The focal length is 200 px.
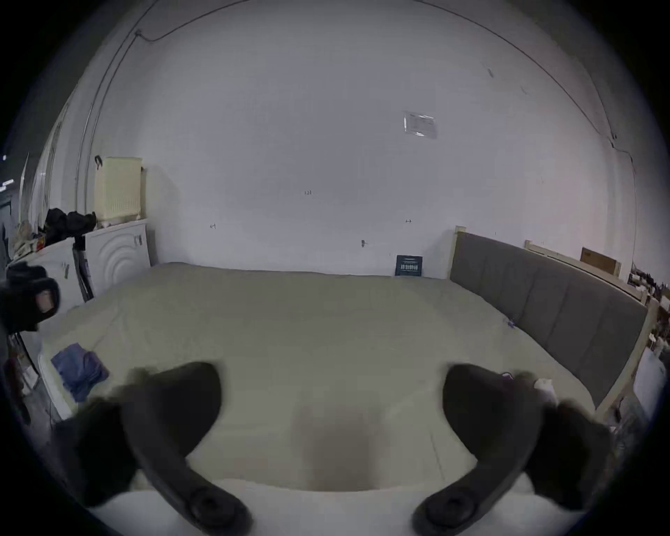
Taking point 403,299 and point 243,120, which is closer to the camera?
point 403,299

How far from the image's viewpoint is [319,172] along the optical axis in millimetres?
1052

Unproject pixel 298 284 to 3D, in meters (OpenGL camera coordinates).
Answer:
(-0.179, -0.080, -0.961)

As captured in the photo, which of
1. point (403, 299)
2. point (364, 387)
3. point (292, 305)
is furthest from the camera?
point (403, 299)

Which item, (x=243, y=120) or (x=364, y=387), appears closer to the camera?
(x=364, y=387)

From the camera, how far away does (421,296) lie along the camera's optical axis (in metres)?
0.863

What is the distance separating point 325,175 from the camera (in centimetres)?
105.6

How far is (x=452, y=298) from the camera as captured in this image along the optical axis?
2.658 ft

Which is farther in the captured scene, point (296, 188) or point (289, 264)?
point (289, 264)

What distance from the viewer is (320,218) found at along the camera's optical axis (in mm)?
1129

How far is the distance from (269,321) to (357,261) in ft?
2.367

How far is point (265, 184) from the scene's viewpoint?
3.493 feet

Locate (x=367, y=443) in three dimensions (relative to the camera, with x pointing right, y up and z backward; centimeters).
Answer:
(5.7, -30.7, -25.8)

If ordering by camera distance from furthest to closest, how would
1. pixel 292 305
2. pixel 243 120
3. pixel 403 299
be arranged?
pixel 243 120 → pixel 403 299 → pixel 292 305

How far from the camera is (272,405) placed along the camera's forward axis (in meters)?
0.322

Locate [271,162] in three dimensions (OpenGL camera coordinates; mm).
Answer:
(-373, 627, -1025)

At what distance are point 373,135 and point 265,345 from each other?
1.180m

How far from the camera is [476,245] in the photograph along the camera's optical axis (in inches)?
34.49

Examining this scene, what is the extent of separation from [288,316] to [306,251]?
585 mm

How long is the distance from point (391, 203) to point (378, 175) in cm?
18.6

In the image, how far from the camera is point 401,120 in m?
0.952

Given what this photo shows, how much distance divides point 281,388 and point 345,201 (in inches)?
39.12

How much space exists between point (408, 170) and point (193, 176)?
54.96 inches
